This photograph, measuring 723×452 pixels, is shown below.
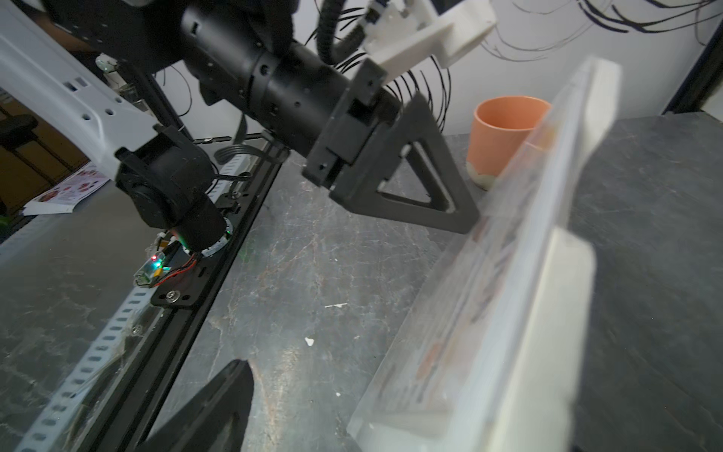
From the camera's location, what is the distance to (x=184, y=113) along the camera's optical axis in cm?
60.7

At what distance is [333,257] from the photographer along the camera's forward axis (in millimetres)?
330

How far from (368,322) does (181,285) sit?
0.811 ft

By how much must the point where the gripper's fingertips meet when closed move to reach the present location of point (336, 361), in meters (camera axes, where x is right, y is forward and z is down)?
(-0.019, 0.151, 0.073)

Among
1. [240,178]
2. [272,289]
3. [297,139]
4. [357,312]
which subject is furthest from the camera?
[240,178]

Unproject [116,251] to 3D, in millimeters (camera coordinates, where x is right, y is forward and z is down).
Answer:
(-381, 404, 39)

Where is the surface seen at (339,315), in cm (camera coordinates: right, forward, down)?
(-1.7, 27.7, 9.1)

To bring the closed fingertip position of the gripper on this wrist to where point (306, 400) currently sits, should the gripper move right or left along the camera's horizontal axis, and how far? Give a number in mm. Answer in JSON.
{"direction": "left", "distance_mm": 44}

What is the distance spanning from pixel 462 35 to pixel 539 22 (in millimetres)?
404

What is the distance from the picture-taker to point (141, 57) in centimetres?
14.8

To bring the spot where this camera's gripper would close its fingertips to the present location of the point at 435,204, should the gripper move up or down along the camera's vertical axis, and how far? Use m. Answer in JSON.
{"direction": "up", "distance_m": 0.062}

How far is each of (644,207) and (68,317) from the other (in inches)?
29.07

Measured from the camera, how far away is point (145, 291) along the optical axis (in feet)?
1.115

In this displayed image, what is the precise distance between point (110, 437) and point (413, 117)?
364 millimetres

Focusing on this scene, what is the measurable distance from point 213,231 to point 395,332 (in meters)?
0.264

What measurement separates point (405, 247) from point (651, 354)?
0.227 meters

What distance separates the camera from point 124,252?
0.399 metres

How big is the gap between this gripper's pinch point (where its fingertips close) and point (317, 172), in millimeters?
86

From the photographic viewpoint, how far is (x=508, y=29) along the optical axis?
0.414 meters

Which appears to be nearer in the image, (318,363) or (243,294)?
(318,363)

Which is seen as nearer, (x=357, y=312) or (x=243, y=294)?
(x=357, y=312)

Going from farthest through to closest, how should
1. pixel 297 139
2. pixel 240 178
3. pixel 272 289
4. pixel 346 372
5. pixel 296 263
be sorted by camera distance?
1. pixel 240 178
2. pixel 296 263
3. pixel 272 289
4. pixel 346 372
5. pixel 297 139

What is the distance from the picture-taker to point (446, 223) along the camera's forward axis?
0.480ft

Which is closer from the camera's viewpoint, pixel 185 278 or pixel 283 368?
pixel 283 368

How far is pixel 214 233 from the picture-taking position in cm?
34.5

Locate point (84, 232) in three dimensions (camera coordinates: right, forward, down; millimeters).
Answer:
(-484, 451, 13)

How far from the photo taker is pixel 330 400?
8.89 inches
